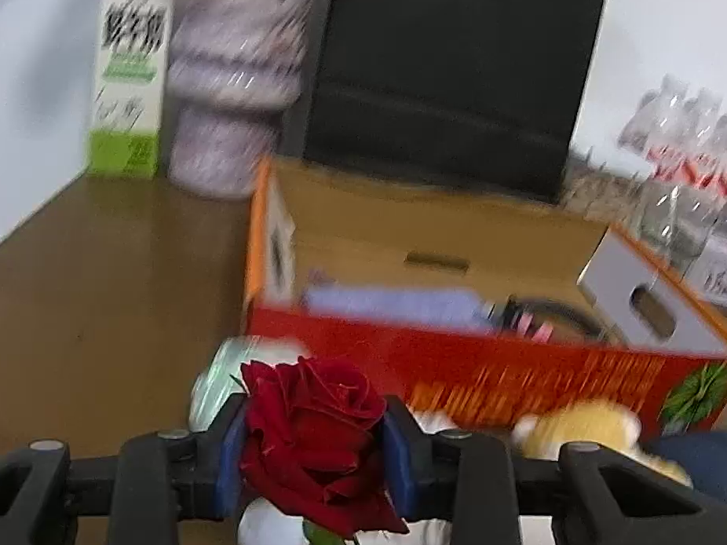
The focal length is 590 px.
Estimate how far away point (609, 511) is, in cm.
7.1
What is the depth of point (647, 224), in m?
0.57
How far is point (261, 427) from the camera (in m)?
0.13
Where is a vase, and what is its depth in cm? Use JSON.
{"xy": [240, 31], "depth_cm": 50.0}
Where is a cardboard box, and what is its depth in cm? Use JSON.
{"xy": [349, 229], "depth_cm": 50.6}
